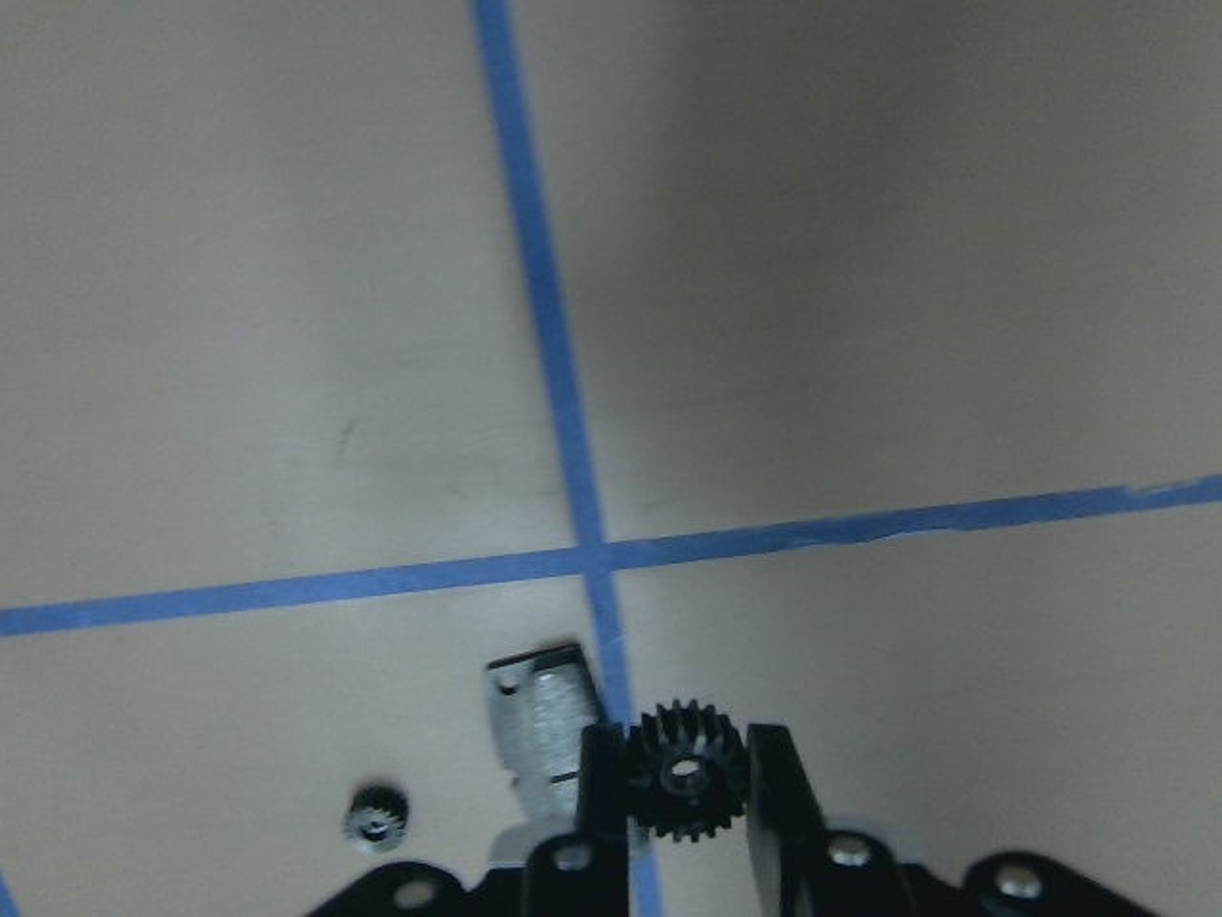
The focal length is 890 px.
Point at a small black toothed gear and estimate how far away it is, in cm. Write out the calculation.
Position in the image: (690, 768)
Edges: (685, 705), (690, 837)
Apparent span = √((690 - 685)² + (837 - 705)²) = 132 px
Real span ≈ 2.3 cm
Depth = focal length × real span / apparent span = 890 × 2.3 / 132 = 15.5 cm
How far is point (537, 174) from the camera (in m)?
0.27
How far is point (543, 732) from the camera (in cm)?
33.9
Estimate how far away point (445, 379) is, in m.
0.29
